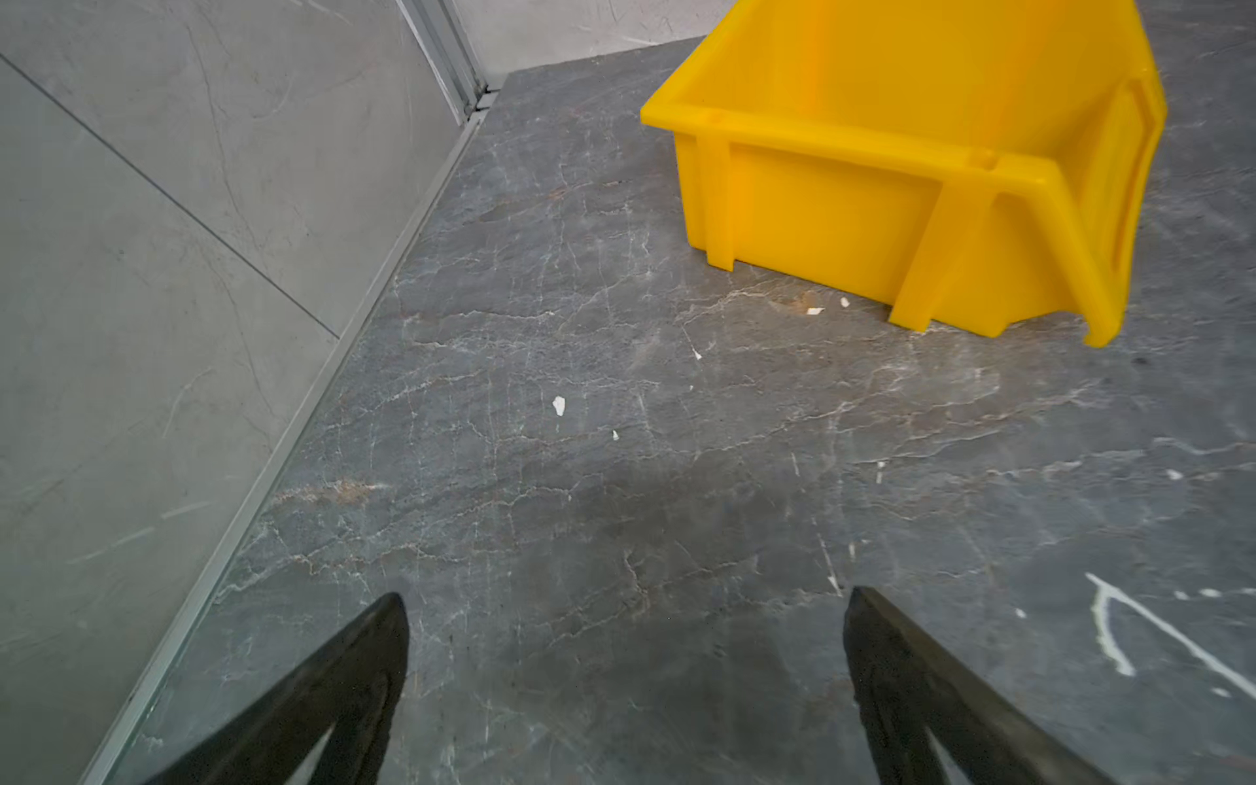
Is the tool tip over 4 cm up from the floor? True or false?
True.

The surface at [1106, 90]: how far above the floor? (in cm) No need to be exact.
~4 cm.

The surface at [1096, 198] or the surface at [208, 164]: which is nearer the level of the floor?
The surface at [1096, 198].

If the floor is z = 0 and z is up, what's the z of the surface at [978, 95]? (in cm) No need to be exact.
~4 cm.

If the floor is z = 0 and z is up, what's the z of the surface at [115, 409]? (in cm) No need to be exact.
~5 cm.

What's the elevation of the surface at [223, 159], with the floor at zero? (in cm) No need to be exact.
~9 cm.

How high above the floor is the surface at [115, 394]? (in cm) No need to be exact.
~6 cm.

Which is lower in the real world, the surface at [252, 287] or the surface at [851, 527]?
The surface at [851, 527].

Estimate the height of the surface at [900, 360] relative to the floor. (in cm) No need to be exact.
~0 cm.

